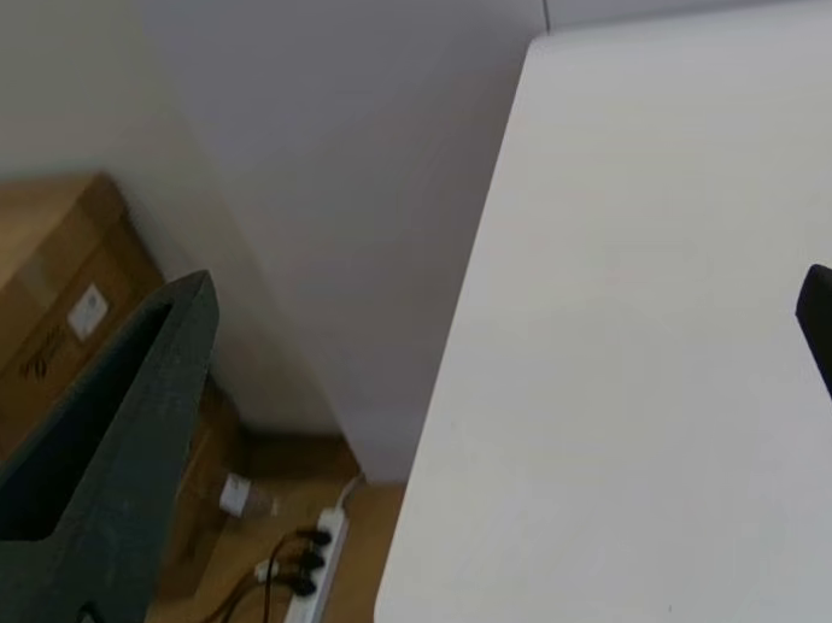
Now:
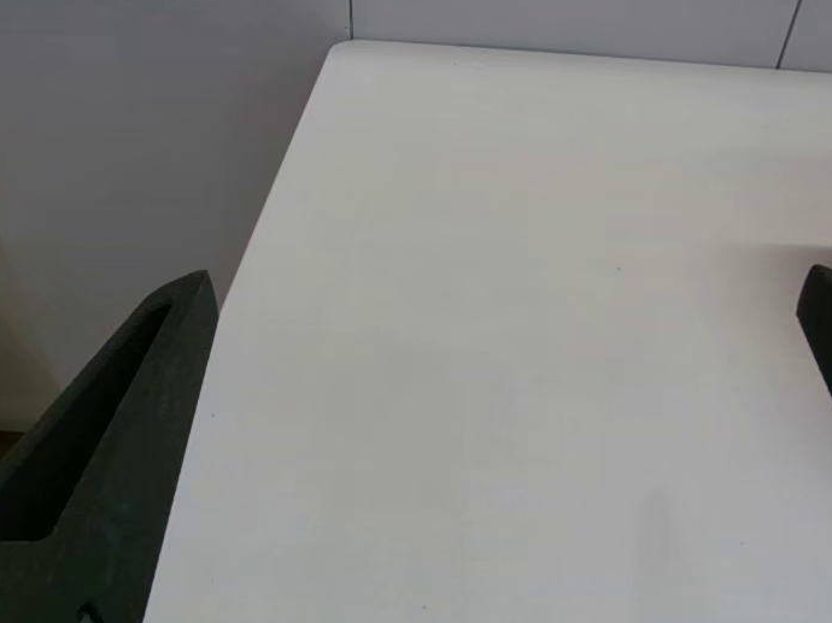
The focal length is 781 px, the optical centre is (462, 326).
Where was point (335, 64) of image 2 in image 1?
[534, 61]
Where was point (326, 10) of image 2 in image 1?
[517, 9]
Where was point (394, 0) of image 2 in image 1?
out of view
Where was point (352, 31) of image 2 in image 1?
[548, 24]
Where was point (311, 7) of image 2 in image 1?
[506, 9]
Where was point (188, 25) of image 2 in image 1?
[395, 49]
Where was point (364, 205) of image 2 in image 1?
[576, 202]
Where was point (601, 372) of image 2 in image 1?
out of view
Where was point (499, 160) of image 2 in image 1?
[712, 134]
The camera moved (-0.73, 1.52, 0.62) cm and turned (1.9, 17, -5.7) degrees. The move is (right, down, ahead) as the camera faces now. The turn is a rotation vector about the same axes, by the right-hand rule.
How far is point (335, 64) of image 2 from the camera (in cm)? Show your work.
In image 1: (534, 61)
Lens distortion: small
Corrected for the turn = (534, 61) rotated by (-1.9, -17, 5.7) degrees = (326, 84)
Parallax in y = 84 - 64 = 20 px
Pixels from centre = 84 - 326 = -242 px
Depth = (focal length * move down - pixels from centre * move ahead) / parallax = (781 * 1.52 - (-242) * 0.62) / 20 = (1187.12 - (-150.04)) / 20 = 1337.16 / 20 = 66.9 cm
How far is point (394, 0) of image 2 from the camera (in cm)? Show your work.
In image 1: out of view, so can't triangulate
Estimated depth ~ 69.2 cm
